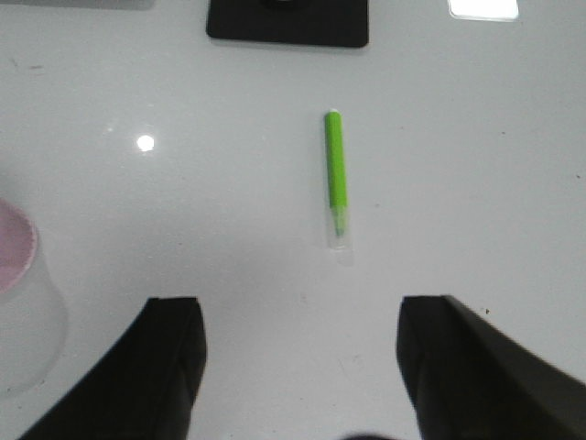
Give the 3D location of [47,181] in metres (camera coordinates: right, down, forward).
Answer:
(-0.205, -0.024, 0.385)

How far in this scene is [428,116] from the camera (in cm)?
43.0

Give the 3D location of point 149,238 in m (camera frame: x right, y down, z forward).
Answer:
(-0.116, 0.024, 0.373)

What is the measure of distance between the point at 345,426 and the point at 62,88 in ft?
1.237

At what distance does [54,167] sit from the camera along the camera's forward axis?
1.277ft

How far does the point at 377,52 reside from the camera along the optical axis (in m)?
0.454

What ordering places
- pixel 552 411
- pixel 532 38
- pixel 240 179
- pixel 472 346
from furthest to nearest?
pixel 532 38 > pixel 240 179 > pixel 472 346 > pixel 552 411

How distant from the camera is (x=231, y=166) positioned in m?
0.400

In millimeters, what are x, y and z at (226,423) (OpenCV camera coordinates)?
(-46, 155, 329)

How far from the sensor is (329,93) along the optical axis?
43.3 cm

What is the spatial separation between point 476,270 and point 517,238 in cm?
5.0

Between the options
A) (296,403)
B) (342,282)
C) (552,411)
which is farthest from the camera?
(342,282)

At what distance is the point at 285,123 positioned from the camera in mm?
419

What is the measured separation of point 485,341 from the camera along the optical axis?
0.087 meters

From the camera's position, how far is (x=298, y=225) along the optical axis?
0.385 m

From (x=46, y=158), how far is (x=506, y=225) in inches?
15.87

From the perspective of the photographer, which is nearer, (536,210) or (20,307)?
(20,307)

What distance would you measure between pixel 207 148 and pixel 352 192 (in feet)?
0.445

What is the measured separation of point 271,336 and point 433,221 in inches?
6.70

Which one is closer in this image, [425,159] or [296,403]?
[296,403]

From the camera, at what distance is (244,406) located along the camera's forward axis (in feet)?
1.095

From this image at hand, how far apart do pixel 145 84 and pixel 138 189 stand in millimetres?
106

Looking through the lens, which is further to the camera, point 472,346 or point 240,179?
point 240,179
